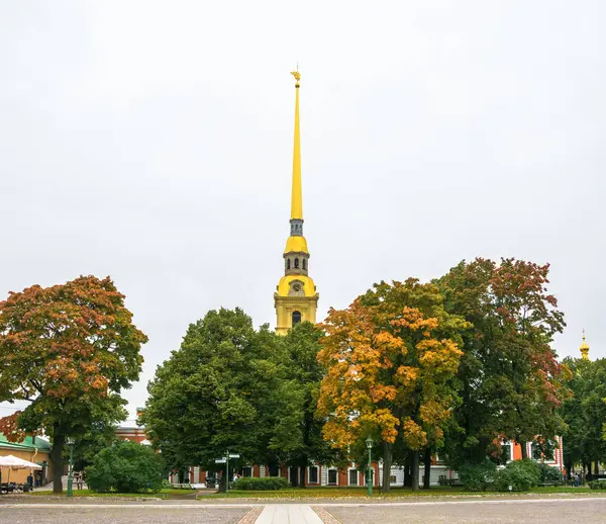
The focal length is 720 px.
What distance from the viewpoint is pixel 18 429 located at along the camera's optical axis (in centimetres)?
4194

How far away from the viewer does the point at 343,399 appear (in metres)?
43.6

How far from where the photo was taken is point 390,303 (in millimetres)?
46312

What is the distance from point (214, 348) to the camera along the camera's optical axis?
169 feet

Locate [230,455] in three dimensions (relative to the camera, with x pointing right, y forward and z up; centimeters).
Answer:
(-449, 4466, -1203)

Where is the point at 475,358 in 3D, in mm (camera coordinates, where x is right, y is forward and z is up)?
(11603, 48375, -6499)

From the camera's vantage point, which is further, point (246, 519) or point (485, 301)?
point (485, 301)

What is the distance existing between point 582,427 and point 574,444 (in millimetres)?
2367

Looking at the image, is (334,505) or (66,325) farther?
(66,325)

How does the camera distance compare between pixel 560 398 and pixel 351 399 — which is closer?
pixel 351 399

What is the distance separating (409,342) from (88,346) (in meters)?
19.9

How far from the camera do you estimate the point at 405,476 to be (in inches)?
2317

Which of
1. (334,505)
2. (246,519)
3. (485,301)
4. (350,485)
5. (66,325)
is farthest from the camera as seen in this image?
(350,485)

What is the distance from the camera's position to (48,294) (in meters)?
42.6

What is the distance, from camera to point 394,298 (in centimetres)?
4659

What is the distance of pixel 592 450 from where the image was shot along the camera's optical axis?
71625mm

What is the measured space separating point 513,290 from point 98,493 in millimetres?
29443

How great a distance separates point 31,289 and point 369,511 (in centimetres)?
2407

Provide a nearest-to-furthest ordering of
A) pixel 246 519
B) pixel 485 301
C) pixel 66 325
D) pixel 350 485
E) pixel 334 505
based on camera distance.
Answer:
pixel 246 519
pixel 334 505
pixel 66 325
pixel 485 301
pixel 350 485

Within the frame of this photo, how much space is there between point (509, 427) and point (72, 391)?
27.5m

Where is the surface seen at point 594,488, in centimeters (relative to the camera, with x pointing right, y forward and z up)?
(2110, 5200, -1635)

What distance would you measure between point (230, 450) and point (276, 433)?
345cm

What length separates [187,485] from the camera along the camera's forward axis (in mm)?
68188
